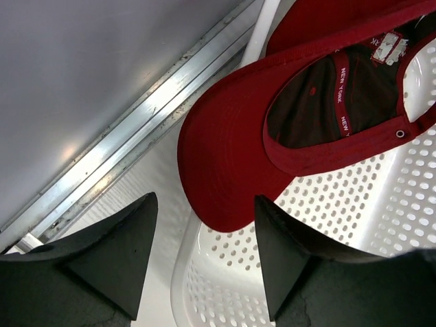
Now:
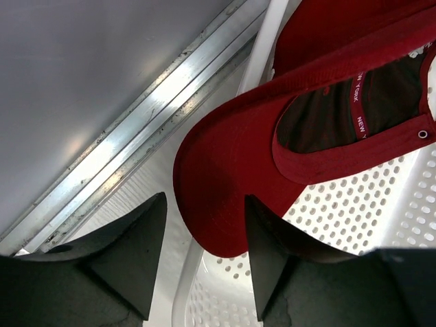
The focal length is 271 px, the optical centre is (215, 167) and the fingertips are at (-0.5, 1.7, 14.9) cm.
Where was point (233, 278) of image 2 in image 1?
[227, 265]
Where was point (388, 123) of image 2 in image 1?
[369, 123]
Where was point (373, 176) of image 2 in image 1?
[356, 171]
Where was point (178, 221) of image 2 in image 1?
[176, 209]
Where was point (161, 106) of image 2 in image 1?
[161, 105]
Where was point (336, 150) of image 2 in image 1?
[322, 146]
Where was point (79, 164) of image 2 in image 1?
[84, 156]
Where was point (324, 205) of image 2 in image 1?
[312, 197]
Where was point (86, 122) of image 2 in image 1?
[89, 120]
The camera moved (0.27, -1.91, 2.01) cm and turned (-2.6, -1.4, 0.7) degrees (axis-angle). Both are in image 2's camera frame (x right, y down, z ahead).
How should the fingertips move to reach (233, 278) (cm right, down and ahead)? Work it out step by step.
Same point in image 1: (227, 265)
Lens distortion: small
Corrected for the turn = (227, 265) rotated by (2.6, 1.4, -0.7) degrees = (235, 251)
Shift in y = 251 - 278 = -27 px
Pixels from centre = 251 - 167 = 84 px
Depth = (focal length · move down - pixels from centre · move ahead) / shift = (271 · (-1.91) - 84 · 2.01) / (-27) = (-517.61 - 168.84) / (-27) = -686.45 / (-27) = 25.4 cm
Right of the camera = (x - centre x) · depth / focal length = (233 - 215) · 25.4 / 271 = 1.7 cm
Down from the camera = (y - centre y) · depth / focal length = (278 - 167) · 25.4 / 271 = 10.4 cm
Offset = (right, down, depth) - fingertips = (1.7, 10.4, 25.4) - (-0.5, 1.7, 14.9) = (2.2, 8.7, 10.5) cm
Between the fingers? no
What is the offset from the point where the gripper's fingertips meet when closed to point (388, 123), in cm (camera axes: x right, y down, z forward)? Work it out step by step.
Same point in image 1: (369, 123)
Lens distortion: small
Corrected for the turn = (369, 123) rotated by (2.6, 1.4, -0.7) degrees = (379, 108)
Shift in y = 108 - 123 = -15 px
Pixels from centre = 108 - 167 = -59 px
Depth = (focal length · move down - pixels from centre · move ahead) / shift = (271 · (-1.91) - (-59) · 2.01) / (-15) = (-517.61 - (-118.59)) / (-15) = -399.02 / (-15) = 26.6 cm
Right of the camera ≈ 17.2 cm
Down from the camera ≈ -4.4 cm
Offset = (right, down, depth) - fingertips = (17.2, -4.4, 26.6) - (-0.5, 1.7, 14.9) = (17.7, -6.1, 11.7) cm
Between the fingers? no
